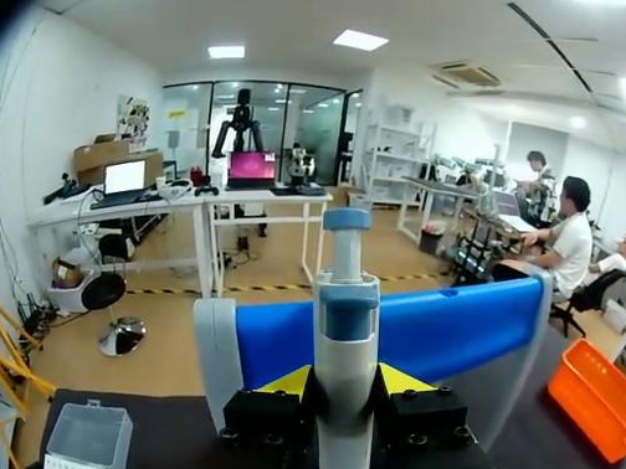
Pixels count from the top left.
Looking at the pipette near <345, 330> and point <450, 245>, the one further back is point <450, 245>.
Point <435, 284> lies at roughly two hundred nineteen centimetres from the camera.
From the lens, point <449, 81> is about three hundred fifty centimetres away.
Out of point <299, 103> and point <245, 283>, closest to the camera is point <245, 283>.
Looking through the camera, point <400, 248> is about two hundred ninety centimetres away.
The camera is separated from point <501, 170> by two hundred sixty-six centimetres.
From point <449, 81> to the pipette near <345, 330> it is four hundred eighty-eight centimetres.
